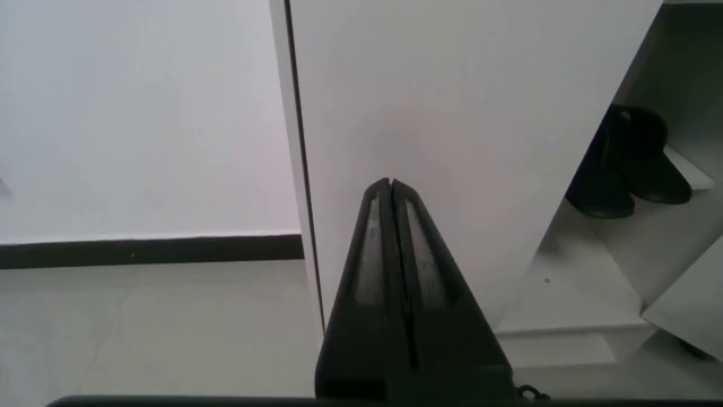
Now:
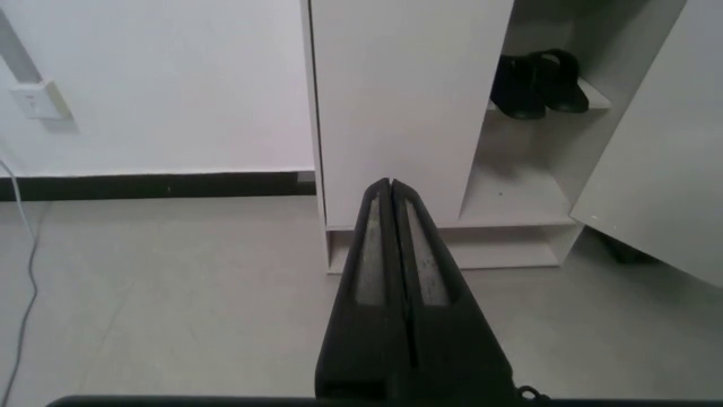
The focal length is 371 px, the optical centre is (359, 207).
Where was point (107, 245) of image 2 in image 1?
[50, 335]
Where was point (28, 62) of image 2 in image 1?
out of view
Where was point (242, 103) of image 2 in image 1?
[215, 160]
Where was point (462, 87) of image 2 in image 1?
[523, 187]
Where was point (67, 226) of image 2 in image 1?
[2, 306]
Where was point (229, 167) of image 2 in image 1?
[205, 231]
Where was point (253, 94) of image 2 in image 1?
[229, 150]
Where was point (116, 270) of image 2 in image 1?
[57, 374]
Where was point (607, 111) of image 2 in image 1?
[706, 191]
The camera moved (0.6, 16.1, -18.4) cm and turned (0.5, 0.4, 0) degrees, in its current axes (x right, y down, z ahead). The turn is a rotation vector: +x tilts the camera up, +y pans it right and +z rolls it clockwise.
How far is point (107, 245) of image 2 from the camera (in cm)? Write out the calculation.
Same point in image 1: (50, 335)
Lens distortion: small
With the camera's turn undone = (50, 335) rotated by (-0.5, -0.4, 0) degrees = (45, 339)
Parallax in y = 339 - 245 = 94 px
Pixels from centre = 339 - 207 = 132 px
Depth = (focal length · move down - pixels from centre · move ahead) / parallax = (371 · 16.1 - 132 · (-18.4)) / 94 = (5973.1 - (-2428.8)) / 94 = 8401.9 / 94 = 89.4 cm
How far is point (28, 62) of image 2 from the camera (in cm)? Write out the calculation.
Same point in image 1: out of view, so can't triangulate
Estimated depth ≈ 76.7 cm
